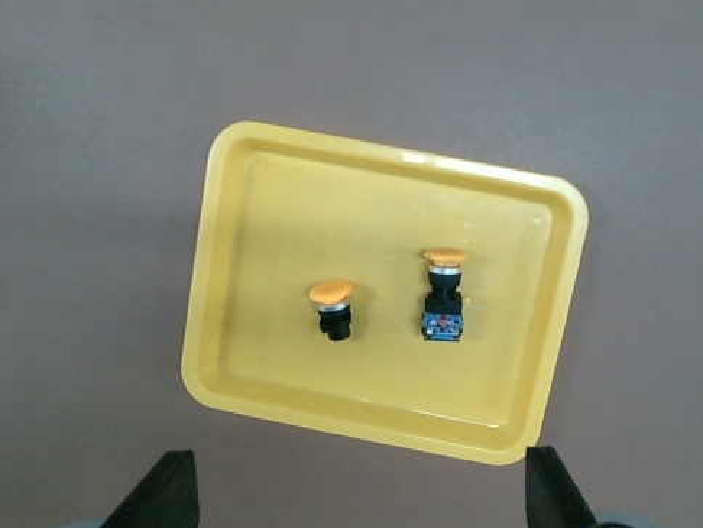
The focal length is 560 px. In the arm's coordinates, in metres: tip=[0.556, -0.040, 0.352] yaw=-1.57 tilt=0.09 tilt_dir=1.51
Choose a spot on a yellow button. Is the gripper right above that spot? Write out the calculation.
Yellow button: pixel (329, 291)
Spot straight below the gripper: (416, 276)
Gap right in the image ≈ -0.076 m
Gap up in the image ≈ -0.010 m
Image right, in the arm's axes = (cos(yaw), sin(yaw)) = (cos(-1.57), sin(-1.57)) = (0.001, -1.000)
Image up, in the arm's axes = (-sin(yaw), cos(yaw)) = (1.000, 0.001)
Move = gap right × image right + gap up × image up = -0.076 × (0.001, -1.000) + (-0.010) × (1.000, 0.001) = (-0.010, 0.076) m
Target = tip + move = (0.556, -0.040) + (-0.010, 0.076) = (0.546, 0.036) m
Length of the move = √((-0.010)² + 0.076²) = 0.077 m
Lined up (within 0.02 m)? 0.077 ≥ 0.02, so no
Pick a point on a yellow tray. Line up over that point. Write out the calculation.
Yellow tray: pixel (303, 207)
Spot straight below the gripper: (416, 276)
Gap right in the image ≈ -0.104 m
Gap up in the image ≈ 0.064 m
Image right, in the arm's axes = (cos(yaw), sin(yaw)) = (cos(-1.57), sin(-1.57)) = (0.001, -1.000)
Image up, in the arm's axes = (-sin(yaw), cos(yaw)) = (1.000, 0.001)
Move = gap right × image right + gap up × image up = -0.104 × (0.001, -1.000) + 0.064 × (1.000, 0.001) = (0.064, 0.104) m
Target = tip + move = (0.556, -0.040) + (0.064, 0.104) = (0.620, 0.064) m
Length of the move = √(0.064² + 0.104²) = 0.122 m
Lined up to begin with (within 0.02 m)? 0.122 ≥ 0.02, so no
